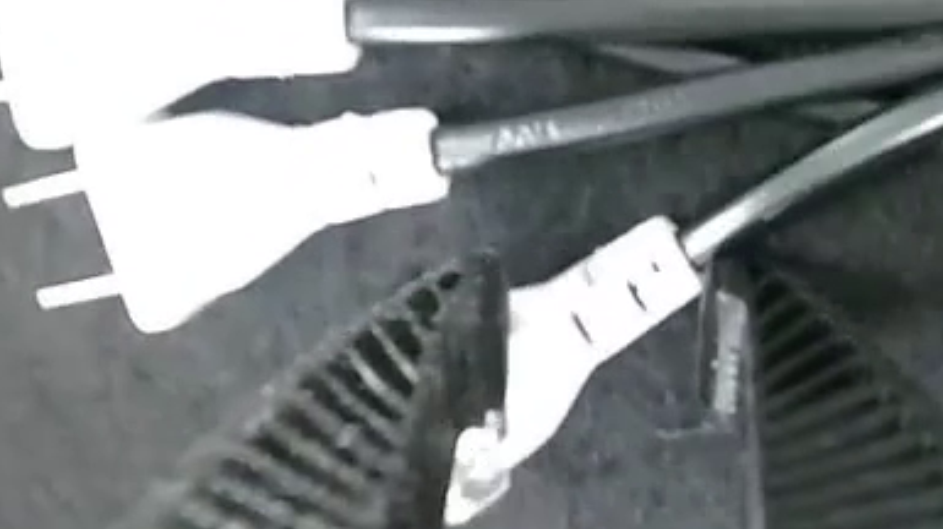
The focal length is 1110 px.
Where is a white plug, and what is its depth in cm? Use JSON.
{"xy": [202, 197], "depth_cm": 12.2}
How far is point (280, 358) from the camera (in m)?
0.136
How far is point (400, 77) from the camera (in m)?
0.120
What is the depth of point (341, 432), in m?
0.098
